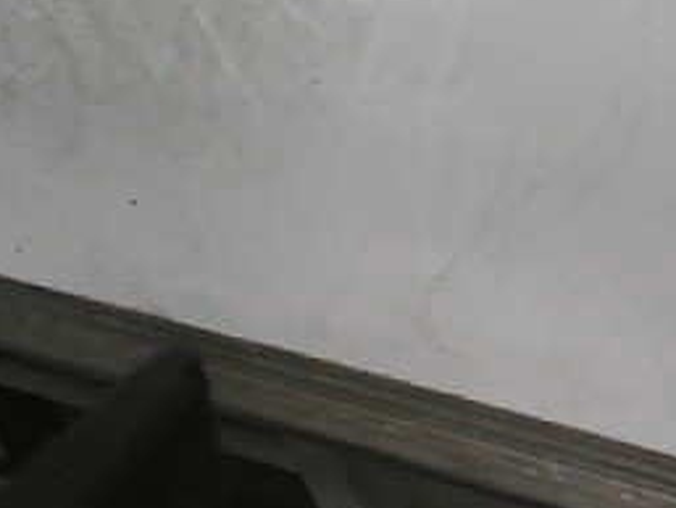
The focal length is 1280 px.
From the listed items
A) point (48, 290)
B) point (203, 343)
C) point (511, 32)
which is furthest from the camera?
point (48, 290)

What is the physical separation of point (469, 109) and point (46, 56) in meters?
0.129

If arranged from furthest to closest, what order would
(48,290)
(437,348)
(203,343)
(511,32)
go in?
(48,290) > (203,343) > (437,348) > (511,32)

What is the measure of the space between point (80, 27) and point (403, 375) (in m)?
0.129

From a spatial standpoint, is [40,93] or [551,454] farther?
[40,93]

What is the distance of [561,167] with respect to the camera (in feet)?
0.955

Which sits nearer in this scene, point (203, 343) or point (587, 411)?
point (587, 411)

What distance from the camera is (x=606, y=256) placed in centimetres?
28.9

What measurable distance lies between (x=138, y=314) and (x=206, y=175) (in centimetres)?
4.5

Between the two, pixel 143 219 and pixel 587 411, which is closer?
pixel 587 411

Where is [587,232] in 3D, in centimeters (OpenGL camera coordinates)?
(5.6, 0.4, -29.0)

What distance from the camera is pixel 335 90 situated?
1.050 feet

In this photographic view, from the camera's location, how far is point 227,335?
349 mm

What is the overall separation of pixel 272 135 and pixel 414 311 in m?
0.058

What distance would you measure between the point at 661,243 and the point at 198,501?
0.191 meters

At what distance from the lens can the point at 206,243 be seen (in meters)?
0.348

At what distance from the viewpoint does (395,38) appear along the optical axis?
30.8 cm

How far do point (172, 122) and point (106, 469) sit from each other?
10.19 inches

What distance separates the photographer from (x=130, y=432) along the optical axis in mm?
100

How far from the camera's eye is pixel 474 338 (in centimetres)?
31.1

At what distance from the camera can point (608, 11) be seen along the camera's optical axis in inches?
10.95

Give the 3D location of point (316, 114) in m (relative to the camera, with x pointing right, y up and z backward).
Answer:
(-0.006, 0.034, -0.324)

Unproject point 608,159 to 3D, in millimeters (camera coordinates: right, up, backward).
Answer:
(60, 21, -284)
